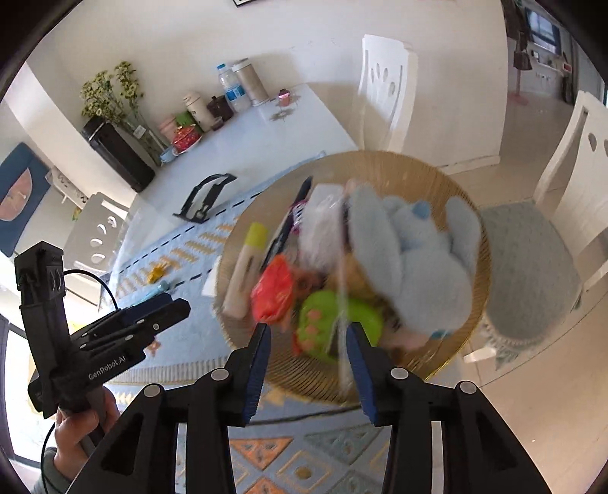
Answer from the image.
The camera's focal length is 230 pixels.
depth of point (379, 209) (inches)	6.2
point (170, 401) depth (inches)	2.5
nearer item, point (186, 155) vs point (138, 219)	point (138, 219)
line length point (138, 219) to point (326, 436) (inches)	27.9
